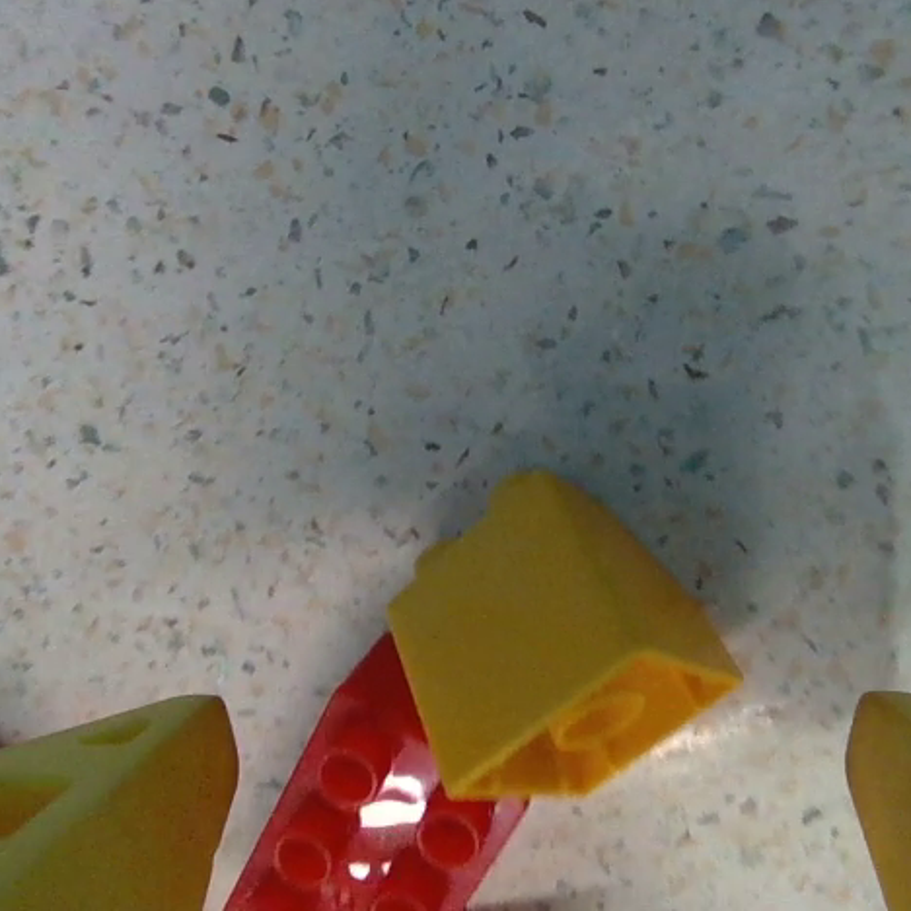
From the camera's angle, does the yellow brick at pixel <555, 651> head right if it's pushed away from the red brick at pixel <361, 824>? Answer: yes
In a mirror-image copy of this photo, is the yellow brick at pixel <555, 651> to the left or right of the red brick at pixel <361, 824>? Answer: left
